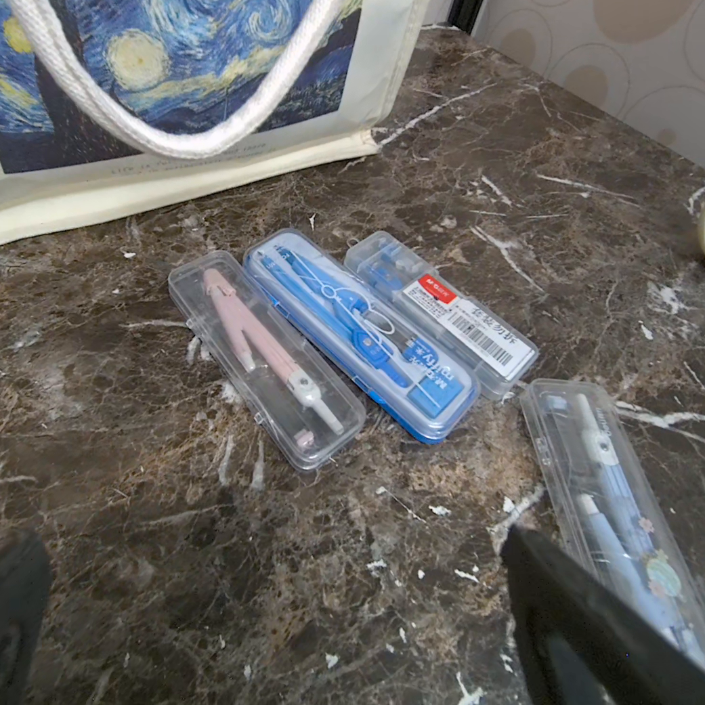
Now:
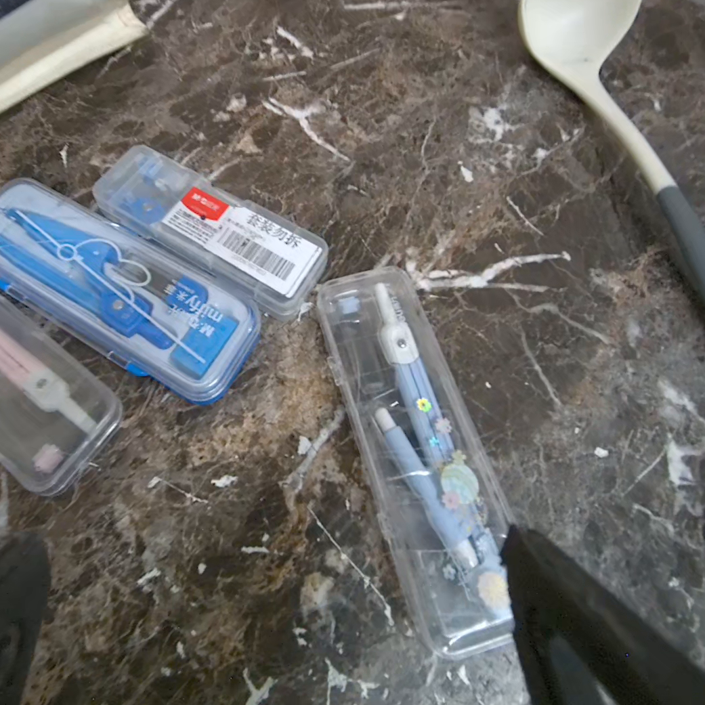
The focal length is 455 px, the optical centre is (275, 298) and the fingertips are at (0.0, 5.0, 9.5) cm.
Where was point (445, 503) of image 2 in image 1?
[651, 589]
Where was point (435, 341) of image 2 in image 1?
[633, 455]
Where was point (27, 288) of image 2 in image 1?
[292, 308]
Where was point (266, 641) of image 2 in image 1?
[476, 655]
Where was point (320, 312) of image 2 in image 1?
[523, 402]
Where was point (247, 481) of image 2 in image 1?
[459, 517]
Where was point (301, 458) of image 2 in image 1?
[505, 514]
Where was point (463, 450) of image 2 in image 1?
[665, 551]
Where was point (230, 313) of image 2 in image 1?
[457, 377]
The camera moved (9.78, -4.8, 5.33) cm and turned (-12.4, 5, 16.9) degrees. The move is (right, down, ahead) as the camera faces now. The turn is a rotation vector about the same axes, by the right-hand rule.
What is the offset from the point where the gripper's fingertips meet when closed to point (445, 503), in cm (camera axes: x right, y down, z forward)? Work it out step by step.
In image 1: (651, 589)
Lens distortion: small
Corrected for the turn = (651, 589) rotated by (12.4, -5, -16.9) degrees = (608, 358)
Disparity in x = 608 - 445 = 163 px
Pixels from centre = 608 - 275 = 333 px
Depth = (focal length * move right - pixels from centre * move ahead) / disparity = (455 * 9.78 - 333 * 5.33) / 163 = (4449.9 - 1774.89) / 163 = 2675.01 / 163 = 16.4 cm
Right of the camera ~ 6.2 cm
Down from the camera ~ 6.9 cm
Offset = (right, down, depth) - fingertips = (6.2, 6.9, 16.4) - (0.0, 5.0, 9.5) = (6.2, 1.9, 6.9) cm
Between the fingers? no
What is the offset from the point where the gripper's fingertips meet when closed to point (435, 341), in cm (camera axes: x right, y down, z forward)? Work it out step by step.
In image 1: (633, 455)
Lens distortion: small
Corrected for the turn = (633, 455) rotated by (12.4, -5, -16.9) degrees = (579, 252)
Disparity in x = 579 - 435 = 144 px
Pixels from centre = 579 - 275 = 304 px
Depth = (focal length * move right - pixels from centre * move ahead) / disparity = (455 * 9.78 - 304 * 5.33) / 144 = (4449.9 - 1620.32) / 144 = 2829.58 / 144 = 19.6 cm
Right of the camera ~ 6.9 cm
Down from the camera ~ 1.7 cm
Offset = (right, down, depth) - fingertips = (6.9, 1.7, 19.6) - (0.0, 5.0, 9.5) = (6.9, -3.3, 10.1) cm
Between the fingers? no
